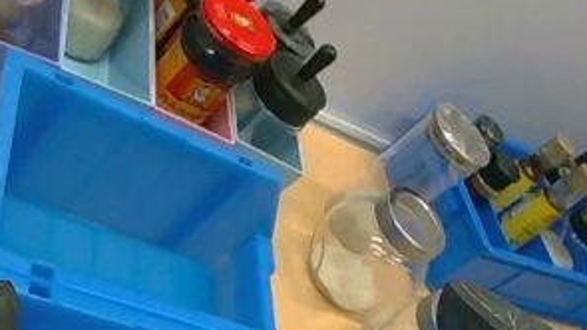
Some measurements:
Q1. With the blue bin located at [586, 295] as the reference, is the jar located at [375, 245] down or up on screen?
A1. up

Q2. Would the jar be narrow enough for fingers opened to 200 millimetres? (yes/no)
A2. Yes.

Q3. Which horizontal direction in the frame leads the blue bin located at [586, 295] to the jar?
A3. left

